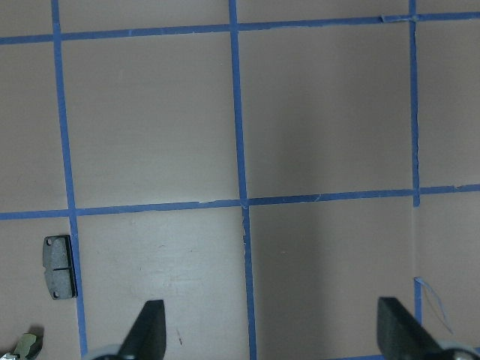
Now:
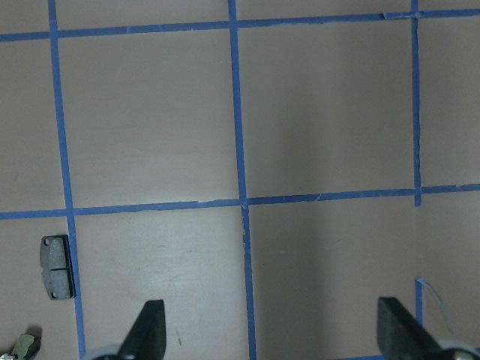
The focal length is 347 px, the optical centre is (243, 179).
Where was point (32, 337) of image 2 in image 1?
[34, 336]
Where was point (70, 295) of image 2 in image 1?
[72, 295]
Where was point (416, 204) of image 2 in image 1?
[415, 204]
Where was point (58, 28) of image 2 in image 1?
[62, 31]
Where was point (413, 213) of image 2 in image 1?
[412, 213]
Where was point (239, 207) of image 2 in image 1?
[240, 207]
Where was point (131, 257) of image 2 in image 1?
[133, 257]
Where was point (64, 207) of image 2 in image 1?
[66, 207]
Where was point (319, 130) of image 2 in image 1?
[319, 132]
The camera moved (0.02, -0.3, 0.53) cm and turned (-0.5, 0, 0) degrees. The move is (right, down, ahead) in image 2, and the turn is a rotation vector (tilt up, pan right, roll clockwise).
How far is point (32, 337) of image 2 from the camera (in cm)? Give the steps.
Same point in image 1: (34, 336)
Lens distortion: small
With the camera's turn undone = (34, 336) rotated by (0.5, 0, 0) degrees = (35, 332)
Parallax in y = 332 − 337 = -5 px, too small to triangulate
Estimated depth ≈ 47.7 cm
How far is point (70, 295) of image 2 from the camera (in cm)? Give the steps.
Same point in image 1: (72, 295)
Lens distortion: small
With the camera's turn undone = (72, 295) rotated by (0.5, 0, 0) degrees = (72, 292)
Parallax in y = 292 − 295 = -3 px, too small to triangulate
Estimated depth ≈ 47.9 cm
